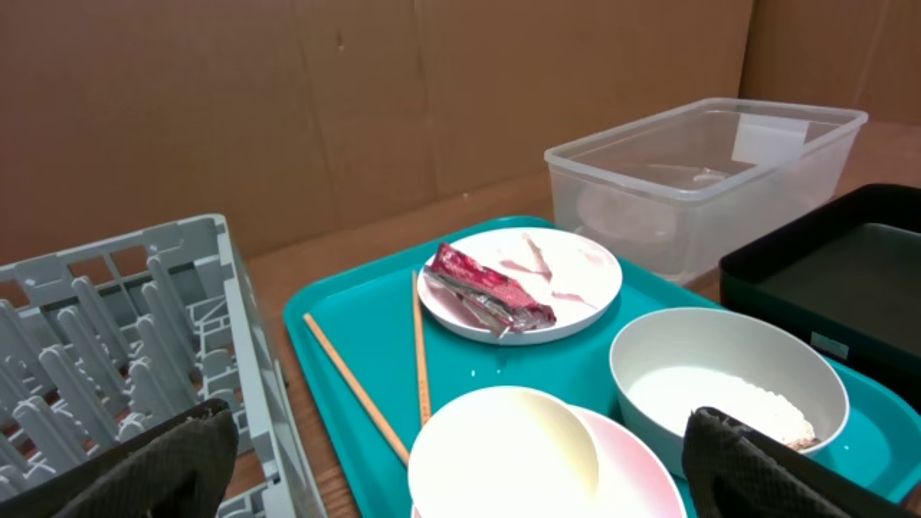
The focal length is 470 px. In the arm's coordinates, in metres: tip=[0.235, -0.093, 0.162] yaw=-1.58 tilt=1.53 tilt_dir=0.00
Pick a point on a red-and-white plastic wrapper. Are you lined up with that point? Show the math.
Red-and-white plastic wrapper: pixel (494, 297)
Where the gripper would land, going straight down: below the image
Offset right in the image ≈ 0.012 m
Offset up in the image ≈ 0.245 m
Image right, in the arm's axes = (cos(yaw), sin(yaw)) = (cos(-1.58), sin(-1.58)) = (-0.009, -1.000)
Image up, in the arm's axes = (-sin(yaw), cos(yaw)) = (1.000, -0.009)
Move = offset right × image right + offset up × image up = 0.012 × (-0.009, -1.000) + 0.245 × (1.000, -0.009) = (0.245, -0.014) m
New position = tip + move = (0.235, -0.093) + (0.245, -0.014) = (0.480, -0.107) m
Distance to move = √(0.245² + (-0.014)²) = 0.245 m
Lined up (within 0.02 m)? 0.245 ≥ 0.02, so no
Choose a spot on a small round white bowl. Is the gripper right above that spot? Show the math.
Small round white bowl: pixel (708, 338)
Where the gripper would land, going straight down: below the image
Offset right in the image ≈ 0.155 m
Offset up in the image ≈ 0.188 m
Image right, in the arm's axes = (cos(yaw), sin(yaw)) = (cos(-1.58), sin(-1.58)) = (-0.009, -1.000)
Image up, in the arm's axes = (-sin(yaw), cos(yaw)) = (1.000, -0.009)
Move = offset right × image right + offset up × image up = 0.155 × (-0.009, -1.000) + 0.188 × (1.000, -0.009) = (0.187, -0.157) m
New position = tip + move = (0.235, -0.093) + (0.187, -0.157) = (0.422, -0.250) m
Distance to move = √(0.187² + (-0.157)²) = 0.244 m
Lined up (within 0.02 m)? 0.244 ≥ 0.02, so no
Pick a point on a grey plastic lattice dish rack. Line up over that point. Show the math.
Grey plastic lattice dish rack: pixel (107, 373)
Where the gripper would land, going straight down: below the image
Offset right in the image ≈ -0.294 m
Offset up in the image ≈ 0.207 m
Image right, in the arm's axes = (cos(yaw), sin(yaw)) = (cos(-1.58), sin(-1.58)) = (-0.009, -1.000)
Image up, in the arm's axes = (-sin(yaw), cos(yaw)) = (1.000, -0.009)
Move = offset right × image right + offset up × image up = -0.294 × (-0.009, -1.000) + 0.207 × (1.000, -0.009) = (0.210, 0.292) m
New position = tip + move = (0.235, -0.093) + (0.210, 0.292) = (0.445, 0.199) m
Distance to move = √(0.210² + 0.292²) = 0.360 m
Lined up before moving (within 0.02 m)? 0.360 ≥ 0.02, so no
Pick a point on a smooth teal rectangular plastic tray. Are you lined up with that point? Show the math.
Smooth teal rectangular plastic tray: pixel (360, 301)
Where the gripper would land, going straight down: below the image
Offset right in the image ≈ -0.117 m
Offset up in the image ≈ 0.312 m
Image right, in the arm's axes = (cos(yaw), sin(yaw)) = (cos(-1.58), sin(-1.58)) = (-0.009, -1.000)
Image up, in the arm's axes = (-sin(yaw), cos(yaw)) = (1.000, -0.009)
Move = offset right × image right + offset up × image up = -0.117 × (-0.009, -1.000) + 0.312 × (1.000, -0.009) = (0.313, 0.114) m
New position = tip + move = (0.235, -0.093) + (0.313, 0.114) = (0.548, 0.021) m
Distance to move = √(0.313² + 0.114²) = 0.333 m
Lined up (within 0.02 m)? 0.333 ≥ 0.02, so no
